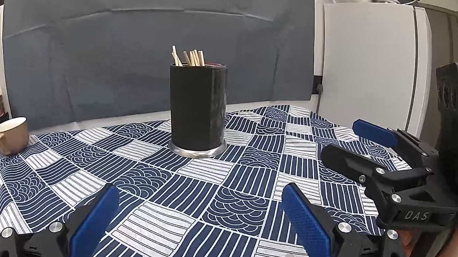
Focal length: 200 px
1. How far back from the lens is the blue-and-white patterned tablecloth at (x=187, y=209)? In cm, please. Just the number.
23.5
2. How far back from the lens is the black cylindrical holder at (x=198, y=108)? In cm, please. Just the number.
33.0
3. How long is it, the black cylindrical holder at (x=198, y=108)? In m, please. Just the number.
0.159
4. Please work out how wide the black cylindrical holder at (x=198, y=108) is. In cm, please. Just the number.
9.7
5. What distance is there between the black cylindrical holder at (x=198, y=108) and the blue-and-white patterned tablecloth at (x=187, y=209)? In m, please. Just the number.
0.164
